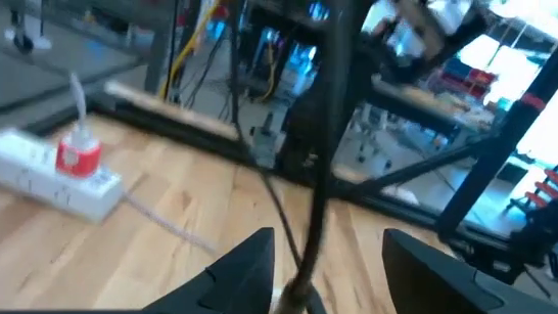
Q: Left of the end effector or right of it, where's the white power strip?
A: left
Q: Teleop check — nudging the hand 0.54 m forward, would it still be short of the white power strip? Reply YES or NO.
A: NO
